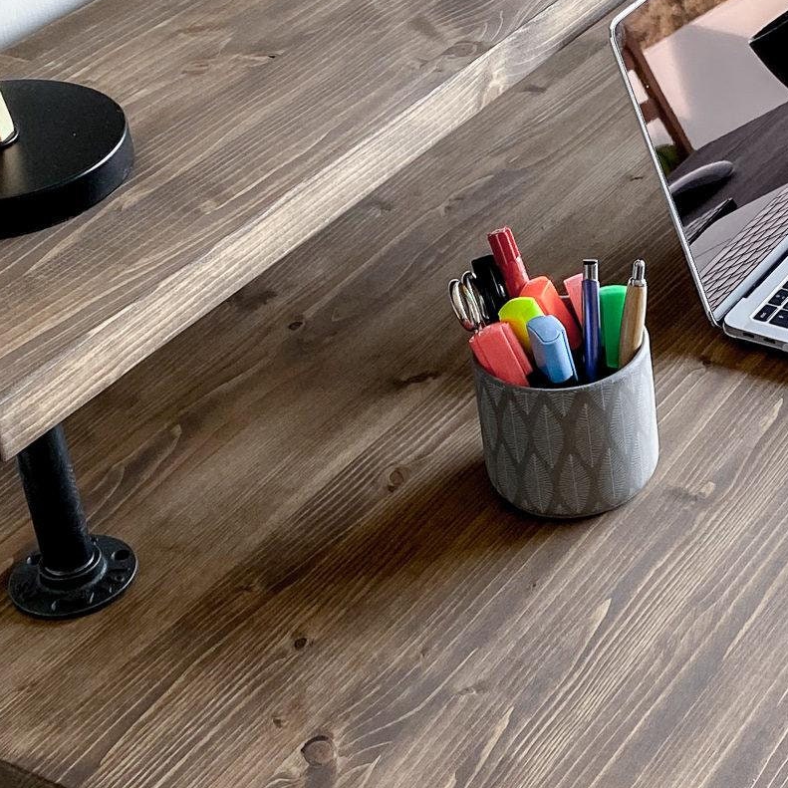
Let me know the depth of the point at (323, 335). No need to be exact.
About 1.6 m from the camera.
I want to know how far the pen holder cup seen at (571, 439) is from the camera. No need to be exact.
The depth is 1.5 m.
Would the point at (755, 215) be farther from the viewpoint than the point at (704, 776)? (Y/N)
Y
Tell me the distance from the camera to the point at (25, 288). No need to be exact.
1.4 m or so.
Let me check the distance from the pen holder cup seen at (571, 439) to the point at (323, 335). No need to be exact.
approx 0.2 m
